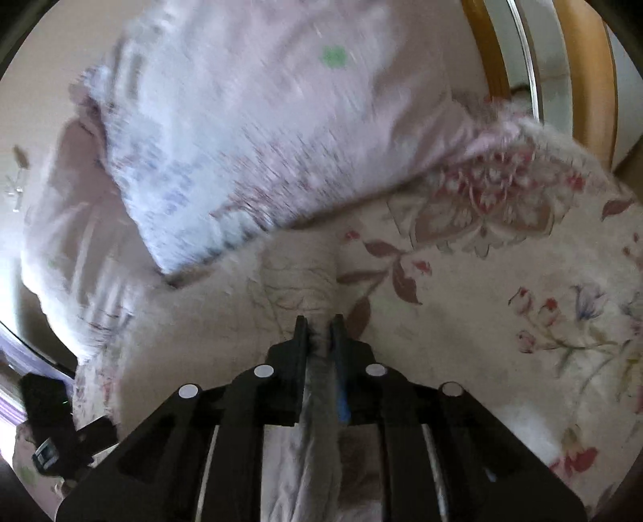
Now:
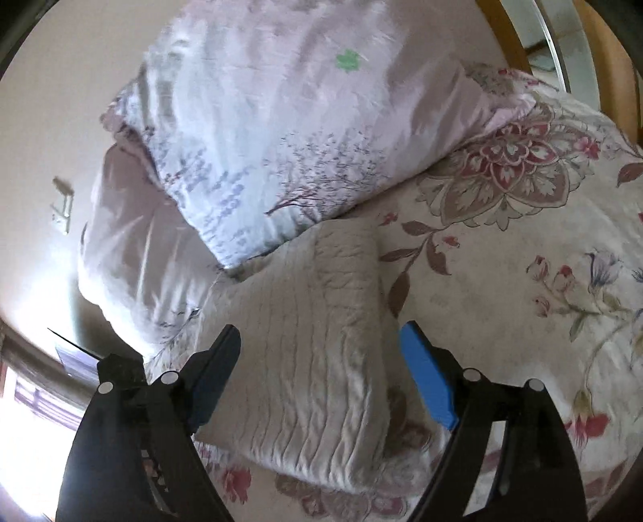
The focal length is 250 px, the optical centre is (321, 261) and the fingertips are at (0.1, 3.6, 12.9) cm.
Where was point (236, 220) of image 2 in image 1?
[180, 219]
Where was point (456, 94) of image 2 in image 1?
[441, 112]
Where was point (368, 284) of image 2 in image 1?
[325, 305]
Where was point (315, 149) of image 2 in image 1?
[278, 147]
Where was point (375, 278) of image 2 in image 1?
[331, 301]
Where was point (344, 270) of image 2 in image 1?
[297, 287]
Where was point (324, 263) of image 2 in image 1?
[274, 277]
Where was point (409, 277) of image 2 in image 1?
[370, 303]
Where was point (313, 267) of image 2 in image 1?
[260, 281]
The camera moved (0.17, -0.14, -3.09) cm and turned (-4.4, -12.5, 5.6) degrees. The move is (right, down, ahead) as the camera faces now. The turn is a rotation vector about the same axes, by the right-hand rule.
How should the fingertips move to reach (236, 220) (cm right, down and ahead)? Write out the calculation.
In image 1: (180, 219)
Lens distortion: too large to triangulate
Estimated depth ≈ 27.9 cm
Right of the camera ≈ -10.0 cm
Down from the camera ≈ -4.8 cm
Offset = (right, down, depth) - fingertips = (-10.0, -4.8, 27.9) - (0.1, 3.6, 12.9) = (-10.1, -8.4, 15.0) cm
Between the fingers? no
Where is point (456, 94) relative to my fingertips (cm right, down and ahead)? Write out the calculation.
In image 1: (441, 112)
Lens distortion: too large to triangulate
Estimated depth ≈ 17.1 cm
Right of the camera ≈ 12.9 cm
Down from the camera ≈ -15.9 cm
Offset = (right, down, depth) - fingertips = (12.9, -15.9, 17.1) - (0.1, 3.6, 12.9) = (12.8, -19.5, 4.2) cm
Between the fingers? no
